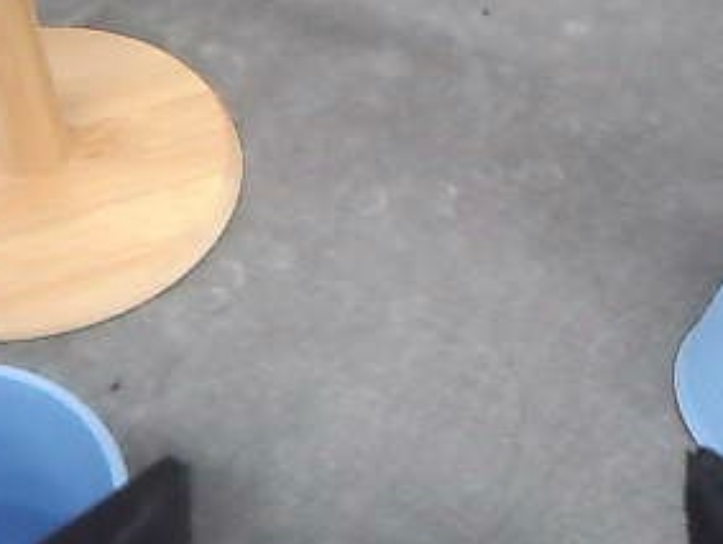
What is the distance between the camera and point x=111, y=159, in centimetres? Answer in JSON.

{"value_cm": 43}

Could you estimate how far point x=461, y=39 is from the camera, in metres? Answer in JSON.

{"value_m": 0.50}

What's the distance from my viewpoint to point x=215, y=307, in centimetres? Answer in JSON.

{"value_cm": 41}

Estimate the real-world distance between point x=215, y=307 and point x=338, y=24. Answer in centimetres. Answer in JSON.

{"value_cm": 16}

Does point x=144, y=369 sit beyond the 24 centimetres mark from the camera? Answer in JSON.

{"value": true}

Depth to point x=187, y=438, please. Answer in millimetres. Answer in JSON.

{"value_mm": 374}

